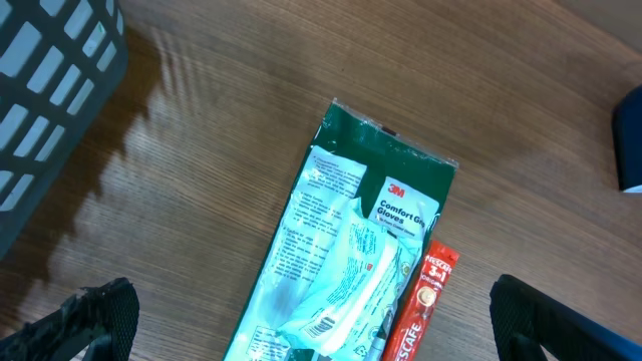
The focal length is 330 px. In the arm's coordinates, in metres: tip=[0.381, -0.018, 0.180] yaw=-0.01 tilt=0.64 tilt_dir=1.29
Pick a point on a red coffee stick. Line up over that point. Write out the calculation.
Red coffee stick: pixel (439, 260)
Where the gripper would land: (277, 254)
Offset right in the picture ~ 0.150 m
Offset up in the picture ~ -0.006 m
Picture right, in the arm's axes = (cos(yaw), sin(yaw)) = (cos(-0.01), sin(-0.01)) = (1.000, -0.010)
Picture up, in the arm's axes = (-sin(yaw), cos(yaw)) = (0.010, 1.000)
Move = offset right * picture right + offset up * picture up = 0.150 * (1.000, -0.010) + (-0.006) * (0.010, 1.000) = (0.150, -0.007) m
Target = tip + move = (0.381, -0.018) + (0.150, -0.007) = (0.531, -0.025) m
Distance to move = sqrt(0.150**2 + (-0.007)**2) = 0.150 m
Lined up to begin with (within 0.02 m)? 0.150 >= 0.02, so no
